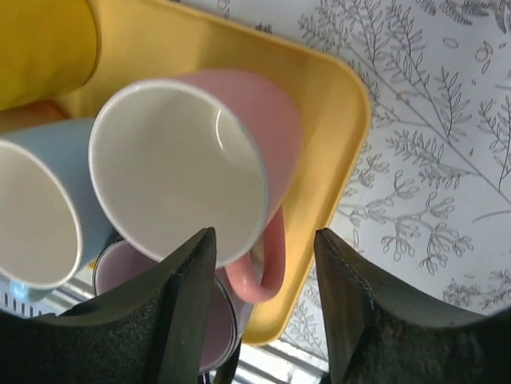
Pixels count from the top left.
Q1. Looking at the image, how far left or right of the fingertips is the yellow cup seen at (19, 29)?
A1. 12.9 centimeters left

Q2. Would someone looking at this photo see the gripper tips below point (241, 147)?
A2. yes

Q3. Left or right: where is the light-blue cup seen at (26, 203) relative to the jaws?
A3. left

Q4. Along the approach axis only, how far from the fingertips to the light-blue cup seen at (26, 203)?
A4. 5.7 centimeters

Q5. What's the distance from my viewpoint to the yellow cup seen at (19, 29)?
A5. 20.2 centimeters

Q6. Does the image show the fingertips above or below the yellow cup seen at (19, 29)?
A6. below

